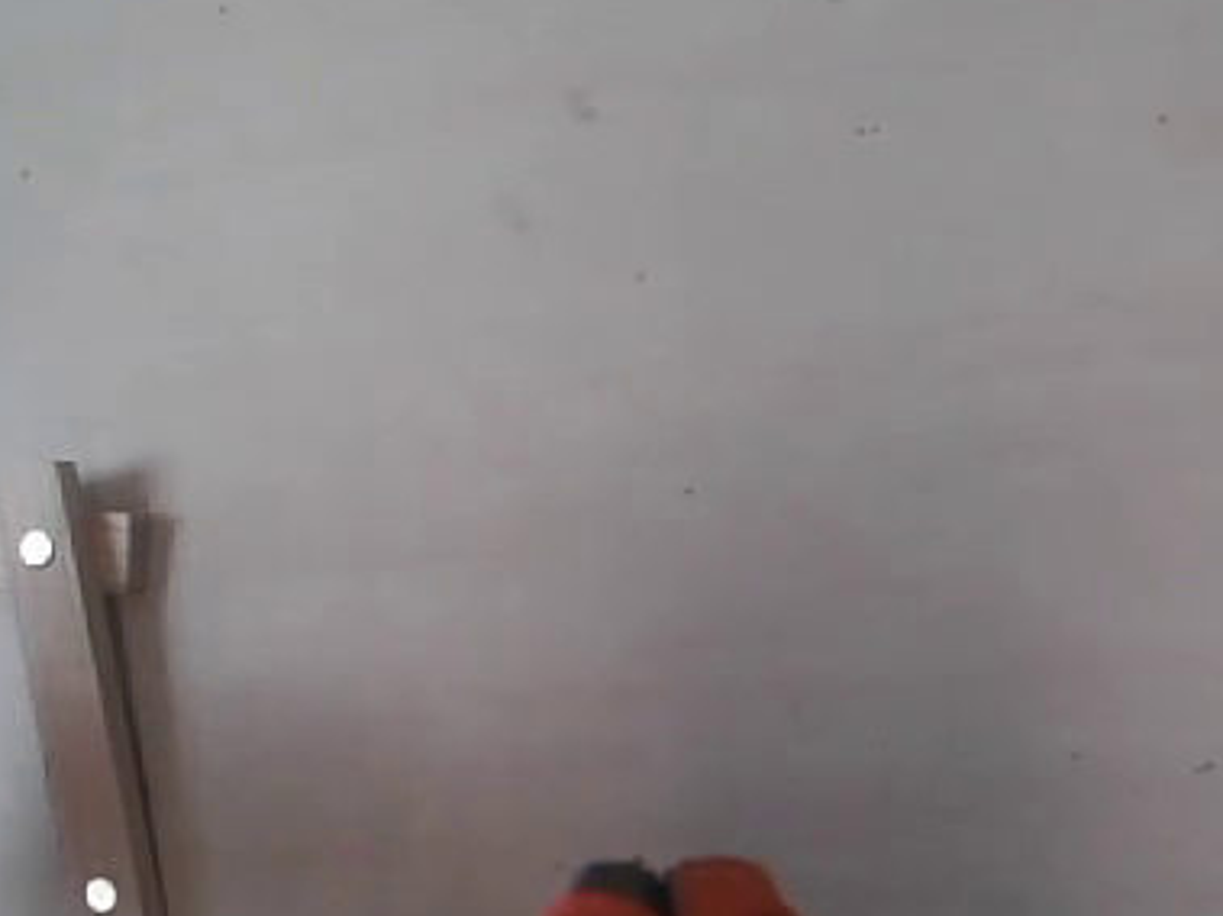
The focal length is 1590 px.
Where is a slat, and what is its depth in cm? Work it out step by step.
Position in the image: (62, 614)
Edge pixels: (40, 727), (128, 710)
Span in pixels = √((128 − 40)² + (727 − 710)²) = 90 px
Real span ≈ 1.9 cm
Distance = focal length × real span / span in pixels = 1590 × 1.9 / 90 = 33.6 cm
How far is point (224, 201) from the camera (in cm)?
35.2
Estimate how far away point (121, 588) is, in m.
0.345
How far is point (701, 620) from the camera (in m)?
0.308
